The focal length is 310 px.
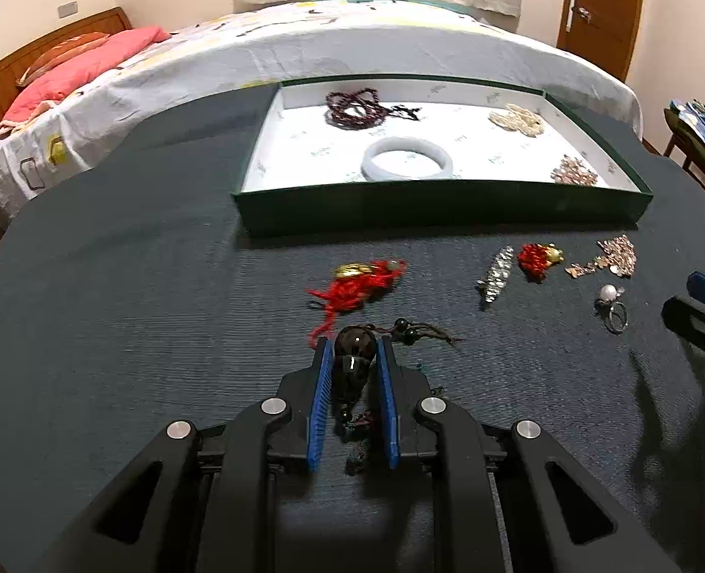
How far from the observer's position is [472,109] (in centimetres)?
29.3

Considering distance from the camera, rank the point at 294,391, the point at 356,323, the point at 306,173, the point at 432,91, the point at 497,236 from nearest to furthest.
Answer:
the point at 294,391, the point at 356,323, the point at 497,236, the point at 306,173, the point at 432,91

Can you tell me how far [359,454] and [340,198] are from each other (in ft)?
0.409

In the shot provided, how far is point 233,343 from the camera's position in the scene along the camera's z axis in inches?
5.64

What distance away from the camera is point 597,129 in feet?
1.095

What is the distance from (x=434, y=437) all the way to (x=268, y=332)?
3.93 inches

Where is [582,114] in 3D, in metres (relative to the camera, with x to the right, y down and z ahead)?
(0.407, -0.297, 0.370)

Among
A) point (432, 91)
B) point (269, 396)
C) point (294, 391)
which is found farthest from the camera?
point (432, 91)

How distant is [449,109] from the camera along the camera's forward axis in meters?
0.290

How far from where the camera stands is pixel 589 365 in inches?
4.96

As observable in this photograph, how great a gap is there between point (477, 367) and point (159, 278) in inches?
7.35

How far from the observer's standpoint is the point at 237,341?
14.4cm

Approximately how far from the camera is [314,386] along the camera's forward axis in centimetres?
8.7

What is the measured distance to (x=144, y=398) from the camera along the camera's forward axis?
0.124m

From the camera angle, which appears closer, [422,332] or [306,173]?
[422,332]

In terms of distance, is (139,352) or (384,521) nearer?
(384,521)

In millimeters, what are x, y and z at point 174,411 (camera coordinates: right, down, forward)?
(-84, 61, 122)

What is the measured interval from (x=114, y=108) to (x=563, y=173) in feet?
2.430

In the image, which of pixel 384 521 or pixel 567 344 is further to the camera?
pixel 567 344

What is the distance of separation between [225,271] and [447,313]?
0.407ft

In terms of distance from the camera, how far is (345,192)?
0.158 metres

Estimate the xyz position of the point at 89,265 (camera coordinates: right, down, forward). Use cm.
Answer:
(-20.5, -1.3, 17.6)

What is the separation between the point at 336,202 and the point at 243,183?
2.32 inches
